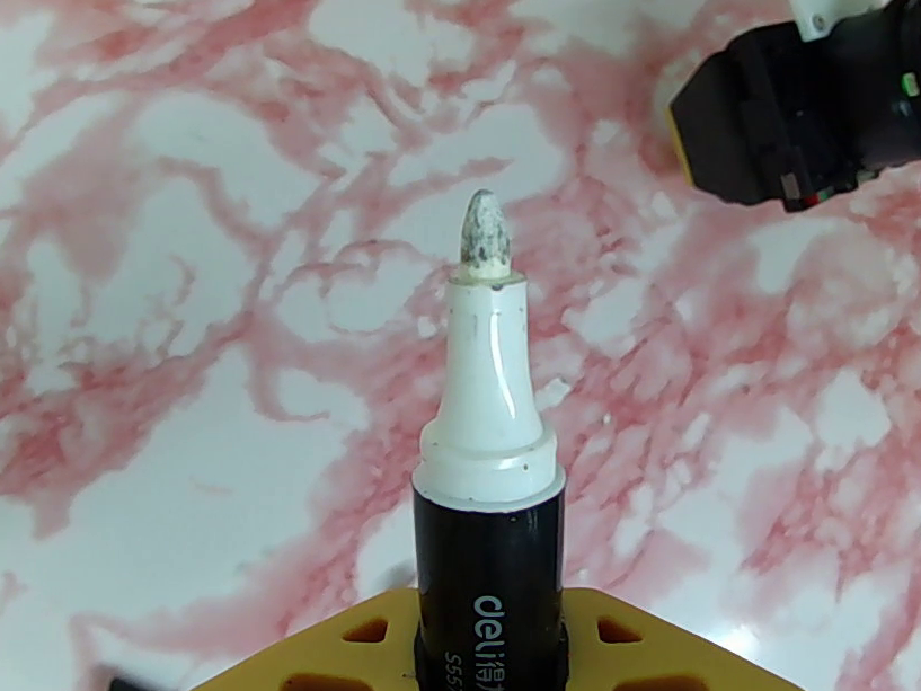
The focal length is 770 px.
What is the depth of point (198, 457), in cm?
24.3
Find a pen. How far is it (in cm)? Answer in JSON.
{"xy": [489, 481], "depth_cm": 6.4}
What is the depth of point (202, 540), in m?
0.232
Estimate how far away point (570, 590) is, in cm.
8.5
